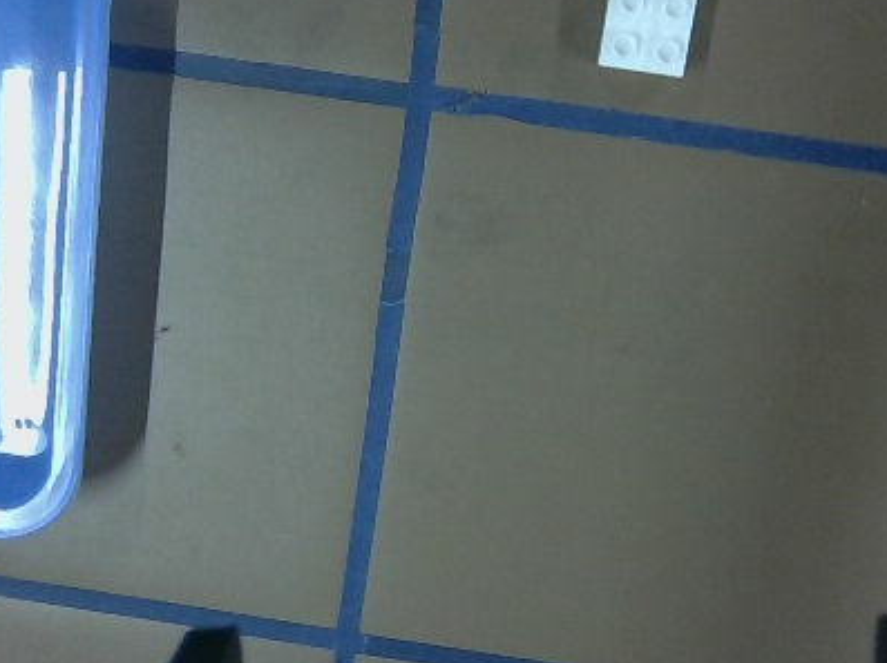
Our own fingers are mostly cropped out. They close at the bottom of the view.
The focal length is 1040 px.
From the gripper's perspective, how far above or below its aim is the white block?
Up by 127 mm
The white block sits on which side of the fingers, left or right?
Right
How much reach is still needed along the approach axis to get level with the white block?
233 mm
